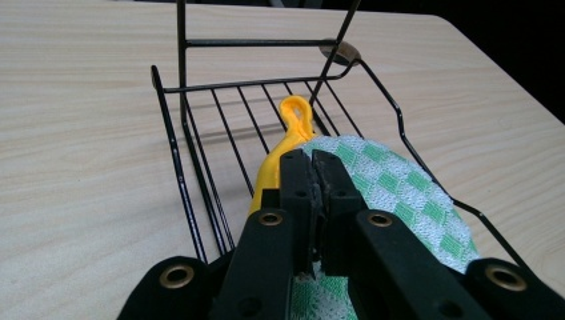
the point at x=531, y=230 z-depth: 23.2 cm
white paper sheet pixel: no white paper sheet visible
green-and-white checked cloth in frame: true
